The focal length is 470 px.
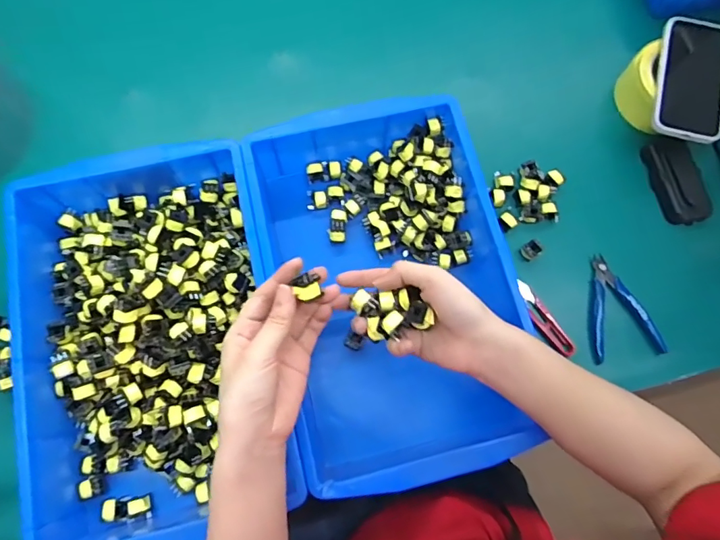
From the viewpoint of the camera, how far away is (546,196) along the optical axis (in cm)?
53.3

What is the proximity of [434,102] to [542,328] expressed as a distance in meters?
0.27

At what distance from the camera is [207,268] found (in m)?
0.44

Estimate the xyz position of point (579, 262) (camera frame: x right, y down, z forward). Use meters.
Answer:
(0.252, -0.008, 0.539)

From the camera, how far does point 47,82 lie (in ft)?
3.29

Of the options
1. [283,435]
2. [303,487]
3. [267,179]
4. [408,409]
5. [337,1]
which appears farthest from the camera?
[337,1]

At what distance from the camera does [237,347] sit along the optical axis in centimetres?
35.2

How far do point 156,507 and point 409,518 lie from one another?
0.866 feet

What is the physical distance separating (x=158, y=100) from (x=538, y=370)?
1.08m

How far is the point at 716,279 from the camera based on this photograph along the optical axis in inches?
24.20

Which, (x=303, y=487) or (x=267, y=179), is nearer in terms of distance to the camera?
(x=303, y=487)

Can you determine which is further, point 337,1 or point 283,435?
point 337,1

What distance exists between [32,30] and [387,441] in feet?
3.51

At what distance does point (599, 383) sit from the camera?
383 mm

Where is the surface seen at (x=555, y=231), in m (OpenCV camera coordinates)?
(0.227, -0.044, 0.546)

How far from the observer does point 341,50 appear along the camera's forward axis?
105.1 cm

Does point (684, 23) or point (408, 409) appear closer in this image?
point (408, 409)

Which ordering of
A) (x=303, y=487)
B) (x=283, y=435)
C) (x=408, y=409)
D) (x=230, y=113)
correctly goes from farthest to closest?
(x=230, y=113) > (x=408, y=409) > (x=303, y=487) > (x=283, y=435)

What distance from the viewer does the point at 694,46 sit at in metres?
0.55

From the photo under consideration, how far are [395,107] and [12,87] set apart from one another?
0.90 m

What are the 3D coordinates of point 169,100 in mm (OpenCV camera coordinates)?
(-453, -403, 1117)

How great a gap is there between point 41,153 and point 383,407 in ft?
3.24

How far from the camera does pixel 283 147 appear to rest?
501 millimetres
